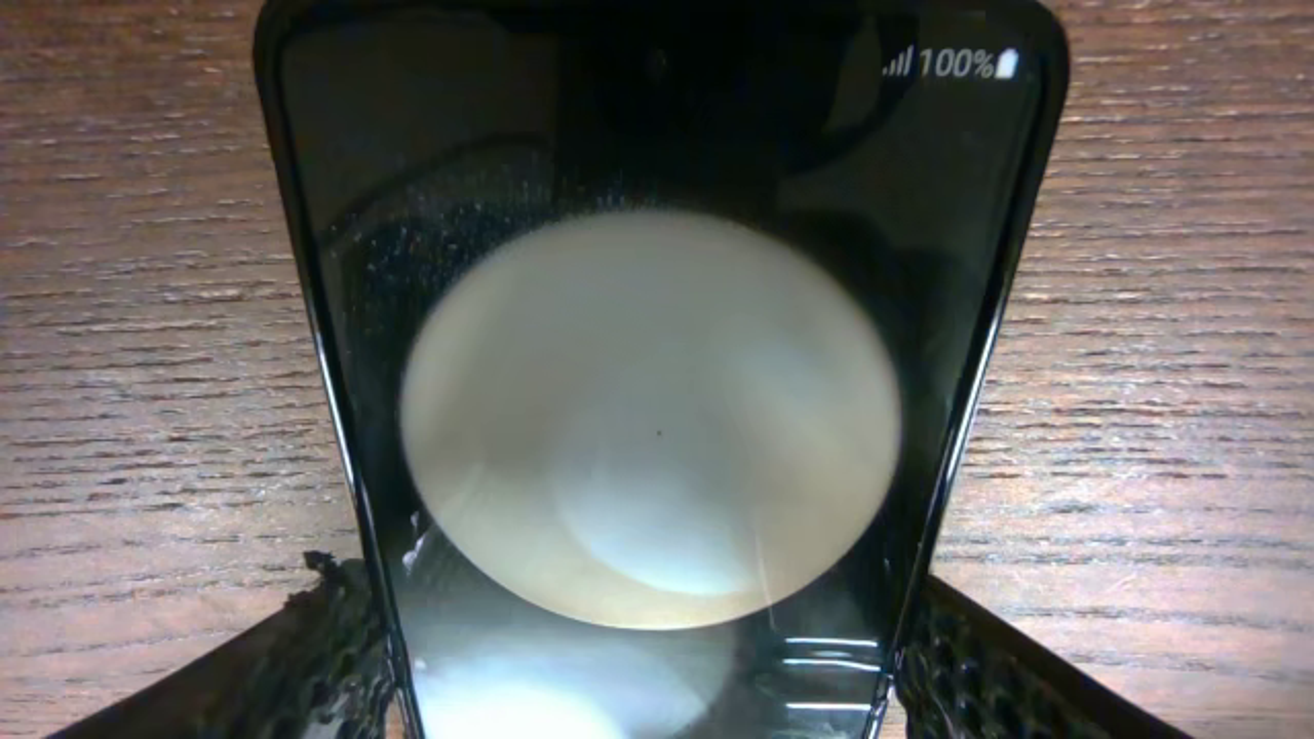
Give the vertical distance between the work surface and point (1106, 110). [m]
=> 0.000 meters
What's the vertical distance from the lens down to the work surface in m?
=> 0.073 meters
